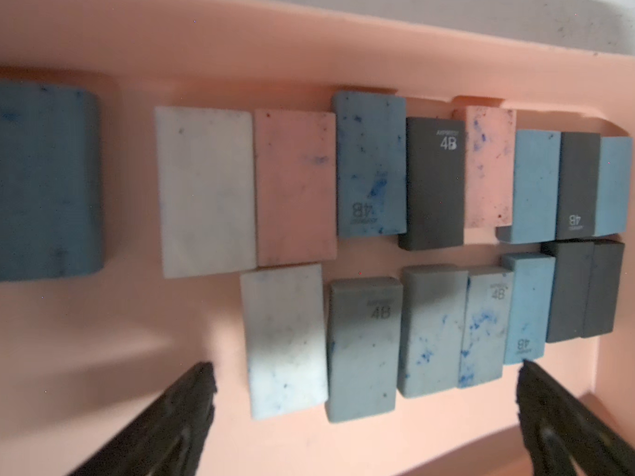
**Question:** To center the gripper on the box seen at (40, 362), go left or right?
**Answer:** Left.

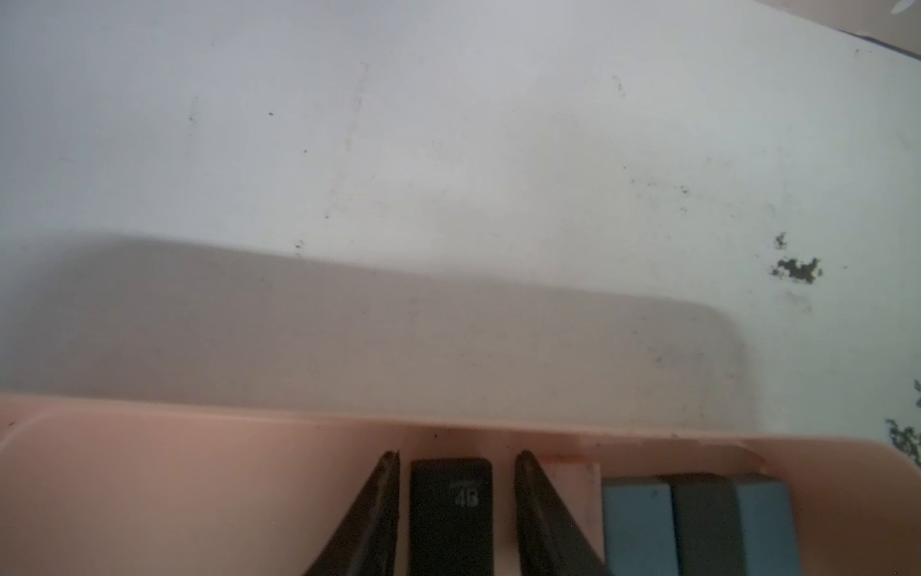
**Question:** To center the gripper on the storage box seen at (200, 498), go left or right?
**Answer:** Left.

